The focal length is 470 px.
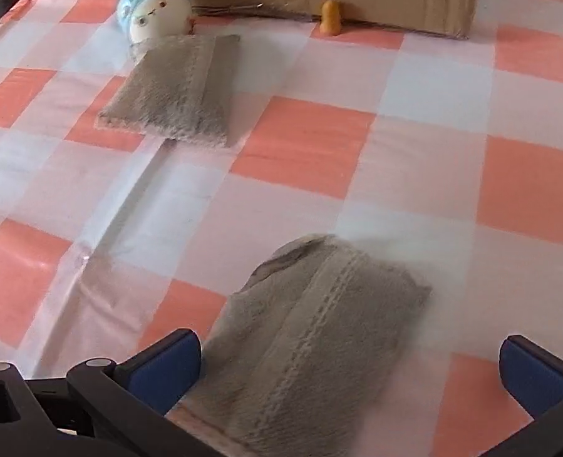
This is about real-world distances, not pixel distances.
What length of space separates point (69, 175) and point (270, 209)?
0.368ft

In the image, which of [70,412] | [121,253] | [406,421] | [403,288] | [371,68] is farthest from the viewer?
[371,68]

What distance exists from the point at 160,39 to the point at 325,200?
136 millimetres

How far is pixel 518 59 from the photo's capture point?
234 millimetres

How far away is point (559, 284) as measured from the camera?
6.21 inches

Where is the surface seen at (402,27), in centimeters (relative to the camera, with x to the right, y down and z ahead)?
(6.9, -12.0, 25.4)

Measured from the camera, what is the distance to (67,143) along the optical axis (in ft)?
0.79

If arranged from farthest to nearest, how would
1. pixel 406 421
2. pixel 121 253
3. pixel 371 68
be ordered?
1. pixel 371 68
2. pixel 121 253
3. pixel 406 421

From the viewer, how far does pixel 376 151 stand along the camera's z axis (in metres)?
0.21

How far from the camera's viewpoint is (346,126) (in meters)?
0.22

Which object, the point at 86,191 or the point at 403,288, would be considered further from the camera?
the point at 86,191

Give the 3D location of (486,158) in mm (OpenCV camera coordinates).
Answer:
(92, -32, 197)

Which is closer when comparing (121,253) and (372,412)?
(372,412)

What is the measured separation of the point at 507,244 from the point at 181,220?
0.446ft

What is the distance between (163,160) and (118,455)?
172mm

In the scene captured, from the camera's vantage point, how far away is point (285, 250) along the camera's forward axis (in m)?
0.18

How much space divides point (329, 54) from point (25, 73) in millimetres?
221

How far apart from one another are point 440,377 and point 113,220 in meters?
0.15

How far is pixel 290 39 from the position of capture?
26.5 cm

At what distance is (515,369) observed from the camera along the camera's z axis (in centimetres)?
12.1

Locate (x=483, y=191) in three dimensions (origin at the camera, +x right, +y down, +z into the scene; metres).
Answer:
(0.086, -0.016, 0.187)

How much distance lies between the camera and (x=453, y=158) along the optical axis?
0.655ft
